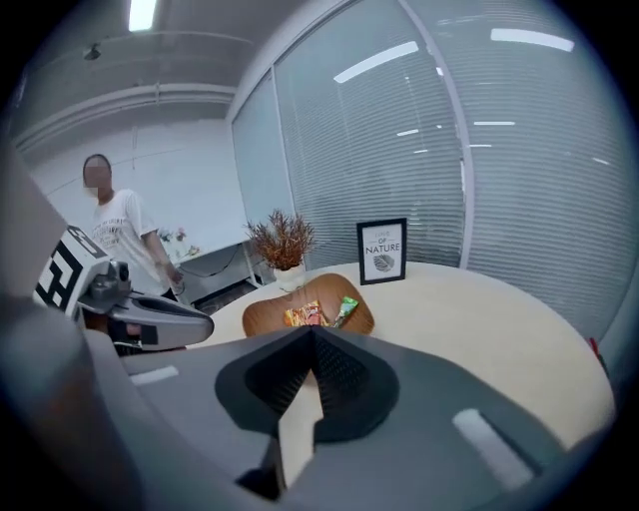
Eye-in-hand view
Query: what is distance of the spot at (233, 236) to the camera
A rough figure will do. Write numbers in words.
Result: Six feet.
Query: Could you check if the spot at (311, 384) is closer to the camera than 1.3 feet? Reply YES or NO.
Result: YES.
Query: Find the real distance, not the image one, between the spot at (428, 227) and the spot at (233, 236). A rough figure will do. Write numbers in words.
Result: Seven feet.
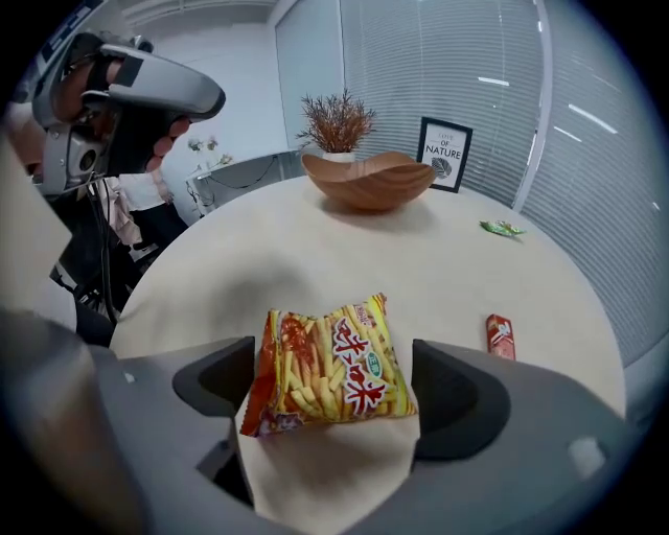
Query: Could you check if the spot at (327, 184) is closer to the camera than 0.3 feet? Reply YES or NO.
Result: NO.
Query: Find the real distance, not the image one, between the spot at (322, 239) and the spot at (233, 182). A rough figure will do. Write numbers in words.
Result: Six feet.
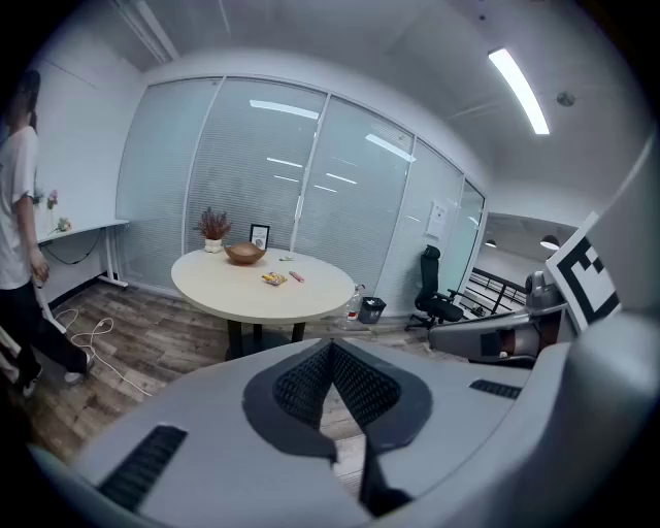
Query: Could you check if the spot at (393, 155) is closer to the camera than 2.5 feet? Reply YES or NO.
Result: NO.
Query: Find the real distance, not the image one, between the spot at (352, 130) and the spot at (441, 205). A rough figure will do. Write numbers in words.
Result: Five feet.
